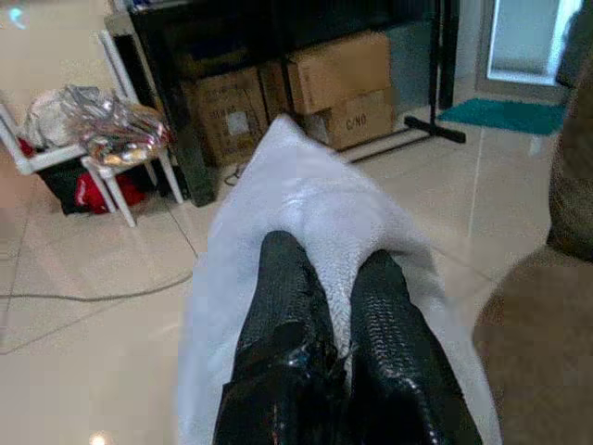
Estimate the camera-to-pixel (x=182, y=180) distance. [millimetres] 1446 mm
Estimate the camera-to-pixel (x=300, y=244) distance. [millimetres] 79 mm
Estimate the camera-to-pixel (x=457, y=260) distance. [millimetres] 942 mm
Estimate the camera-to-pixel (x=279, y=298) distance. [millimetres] 64 mm
